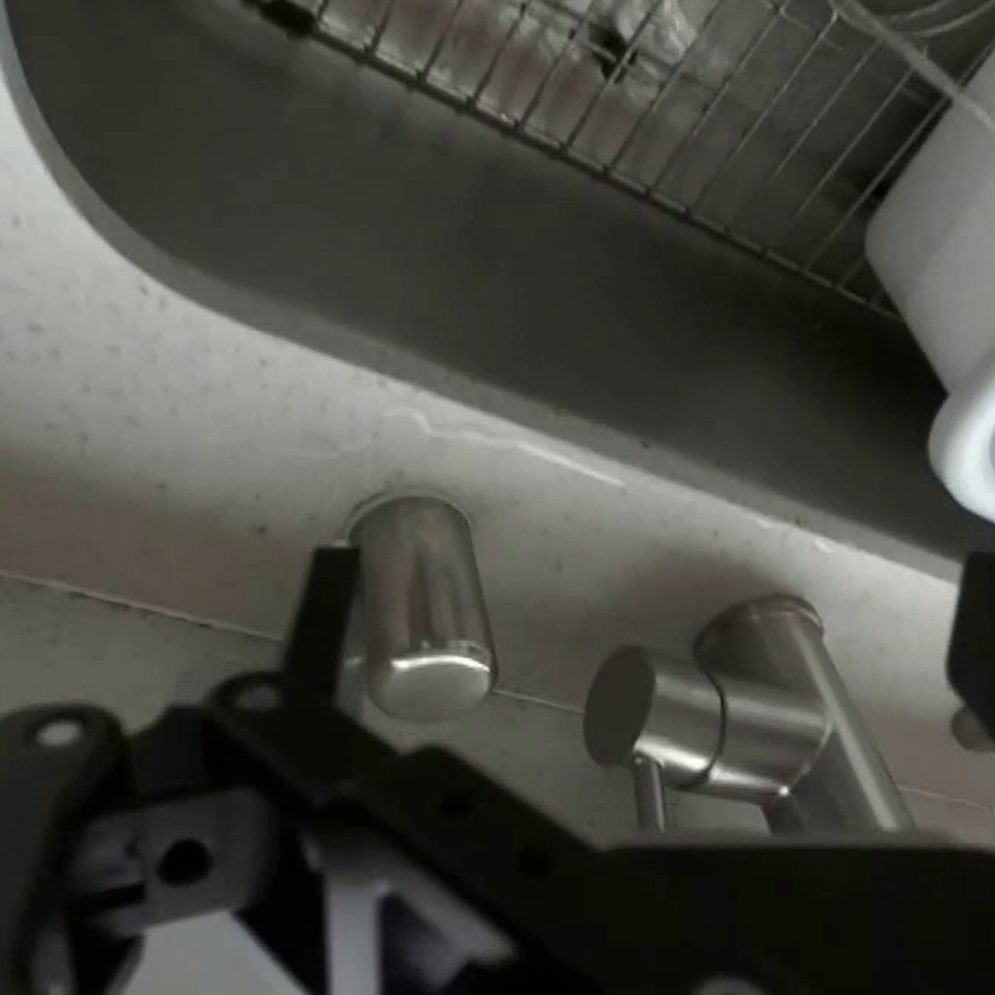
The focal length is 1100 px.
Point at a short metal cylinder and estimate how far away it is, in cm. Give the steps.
Location: (421, 595)
Endpoints: (410, 496), (437, 720)
Span in the image = sqrt((437 - 410)^2 + (720 - 496)^2) = 226 px
Actual span ≈ 7.6 cm
Distance from the camera = focal length * actual span / span in the image = 1100 * 7.6 / 226 = 37.0 cm
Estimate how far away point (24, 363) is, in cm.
32.1
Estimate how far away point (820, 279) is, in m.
0.618
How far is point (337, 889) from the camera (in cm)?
9.5
